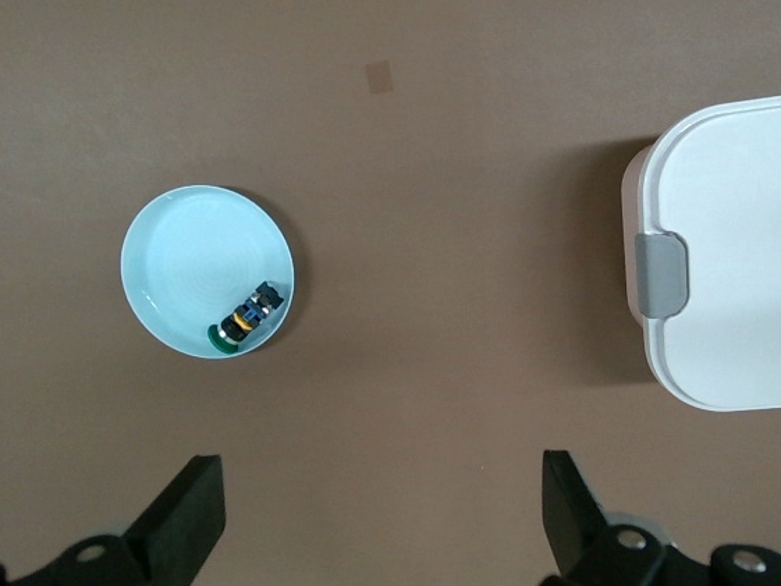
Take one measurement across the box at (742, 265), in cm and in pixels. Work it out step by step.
Real size ≈ 23.4 cm
Opposite edges: (742, 102), (742, 409)
Size in the image = 409 - 102 = 307 px
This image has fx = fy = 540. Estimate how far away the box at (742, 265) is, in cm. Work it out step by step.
Depth = focal length × real size / size in the image = 540 × 23.4 / 307 = 41.2 cm
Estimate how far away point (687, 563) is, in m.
0.104
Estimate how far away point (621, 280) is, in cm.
55.9
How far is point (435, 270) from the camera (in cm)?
56.7
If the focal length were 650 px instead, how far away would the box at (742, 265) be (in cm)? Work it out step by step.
Depth = focal length × real size / size in the image = 650 × 23.4 / 307 = 49.5 cm
